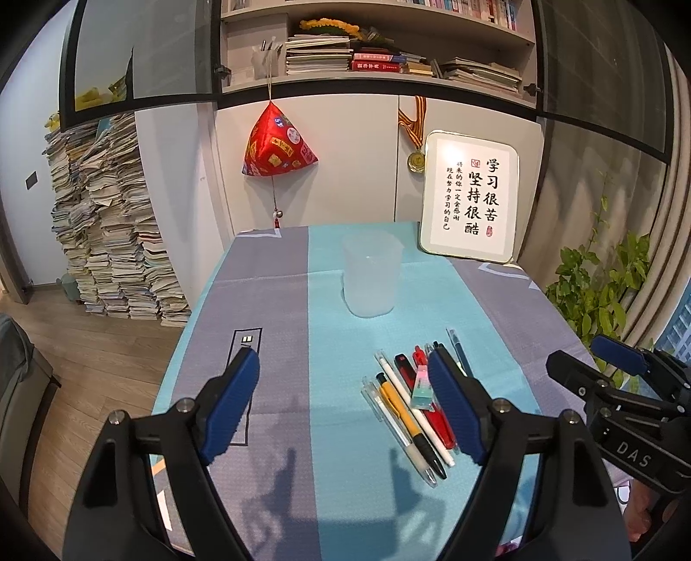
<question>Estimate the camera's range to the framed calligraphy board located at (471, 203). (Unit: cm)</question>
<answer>44.3 cm</answer>
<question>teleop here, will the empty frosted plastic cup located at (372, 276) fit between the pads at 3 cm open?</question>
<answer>nope</answer>
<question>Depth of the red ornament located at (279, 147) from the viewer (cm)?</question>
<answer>53.9 cm</answer>
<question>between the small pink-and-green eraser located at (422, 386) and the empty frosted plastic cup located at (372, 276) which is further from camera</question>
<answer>the empty frosted plastic cup</answer>
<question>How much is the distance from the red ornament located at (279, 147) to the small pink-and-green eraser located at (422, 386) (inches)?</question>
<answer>22.0 in</answer>
